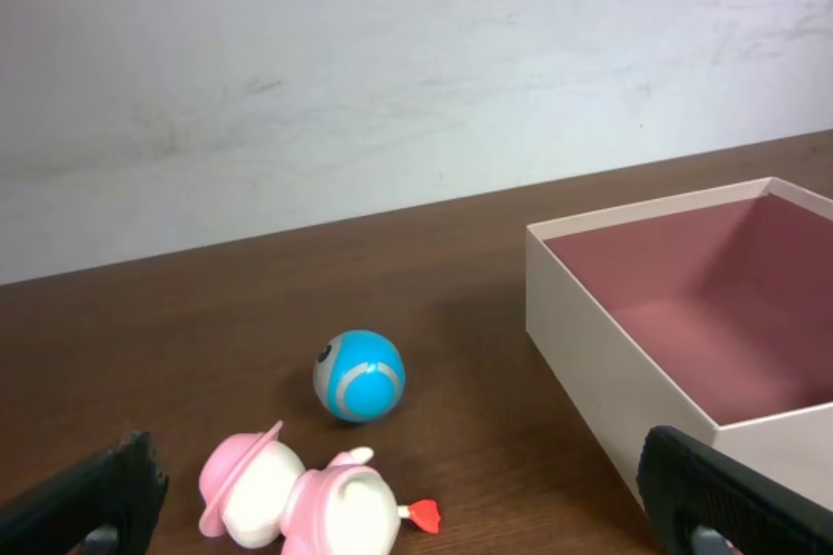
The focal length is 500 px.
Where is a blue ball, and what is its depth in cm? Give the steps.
Pixel: (358, 364)
Endpoints: (360, 330), (360, 421)
Size in the image = 421 - 330 = 91 px
Real size ~ 5.6 cm
Depth = focal length * real size / size in the image = 500 * 5.6 / 91 = 30.8 cm
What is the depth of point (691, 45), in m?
0.596
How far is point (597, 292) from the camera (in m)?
0.388
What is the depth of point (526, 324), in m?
0.391
